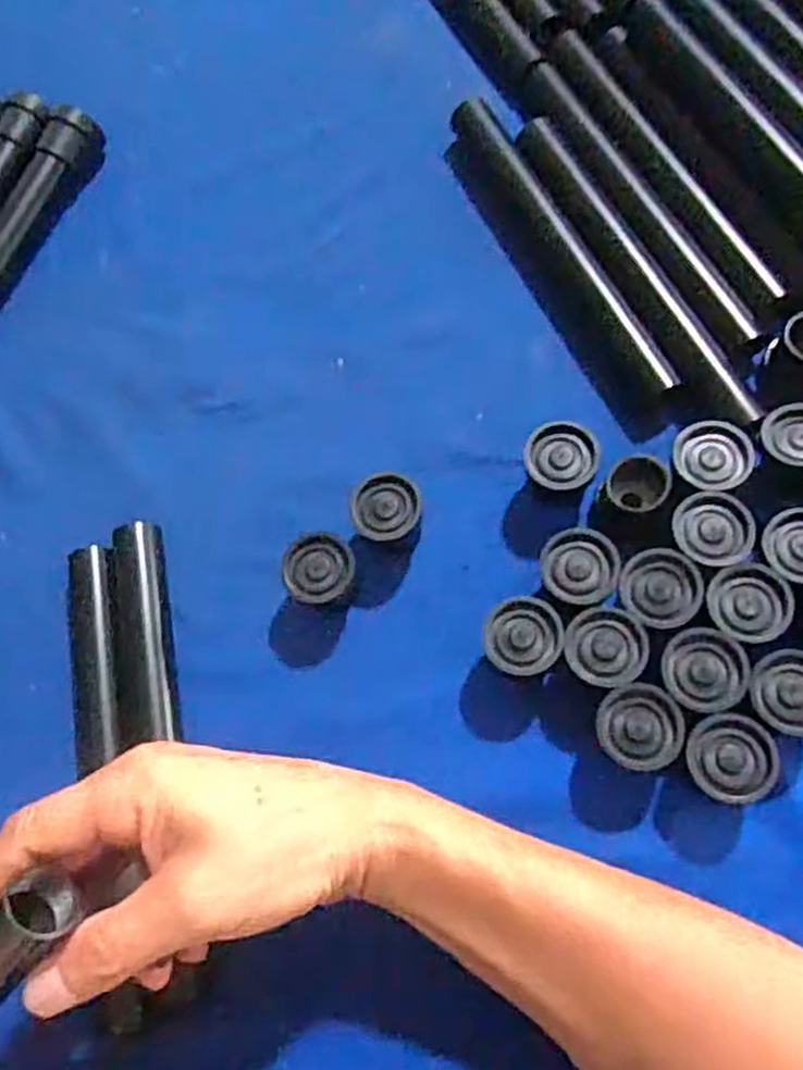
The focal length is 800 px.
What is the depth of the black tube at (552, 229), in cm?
44.3
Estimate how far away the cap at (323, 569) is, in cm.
39.4
